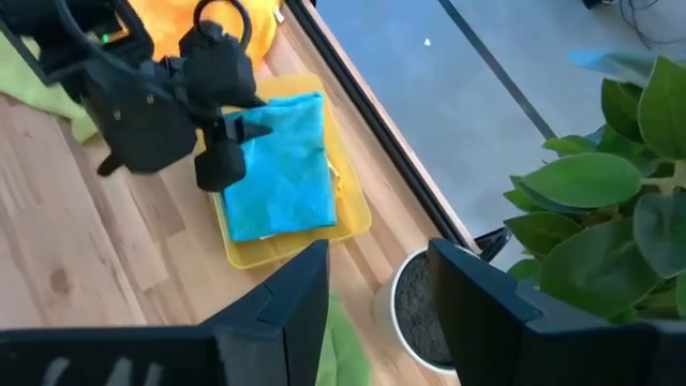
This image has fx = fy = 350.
> For alignment with the tray at pixel column 354, row 219, what lateral step should the arm take? Roughly is fine.
3 mm to the left
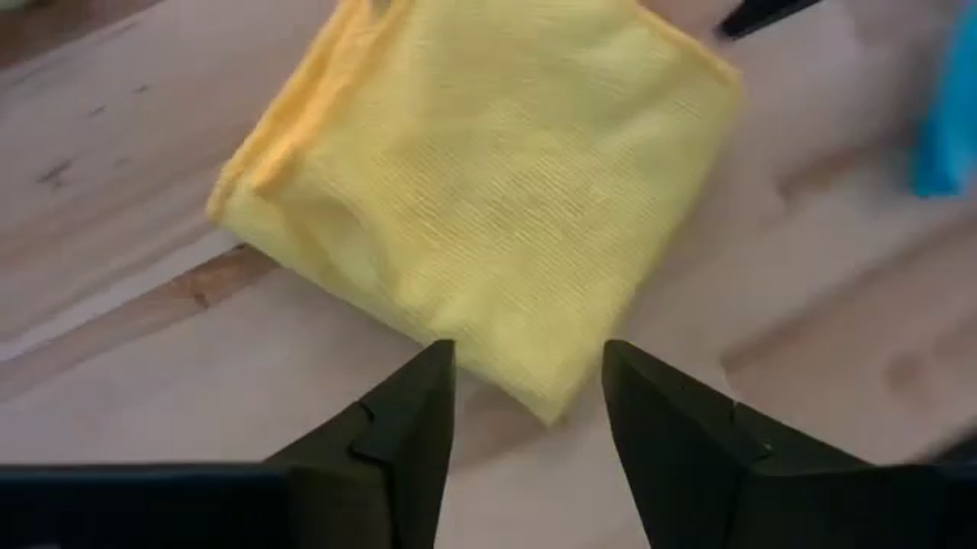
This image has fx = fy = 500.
> For alignment with the folded yellow microfibre towel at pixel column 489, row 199, what lateral step should the arm take? Roughly is fine.
11 mm to the left
